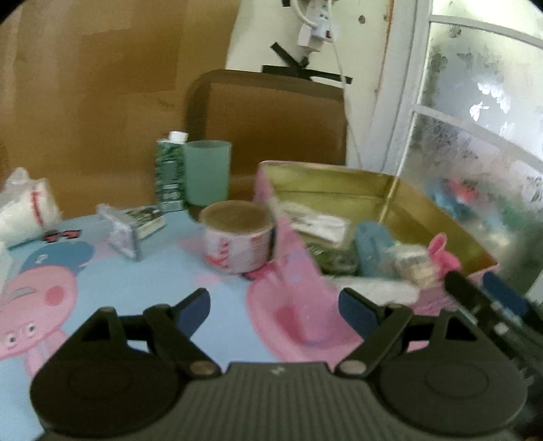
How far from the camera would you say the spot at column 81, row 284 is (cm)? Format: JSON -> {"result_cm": 21.2}
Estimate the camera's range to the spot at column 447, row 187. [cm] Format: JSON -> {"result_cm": 49.0}
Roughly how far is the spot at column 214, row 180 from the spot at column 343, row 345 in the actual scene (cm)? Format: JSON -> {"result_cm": 30.7}
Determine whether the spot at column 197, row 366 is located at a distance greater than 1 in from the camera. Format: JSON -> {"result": true}
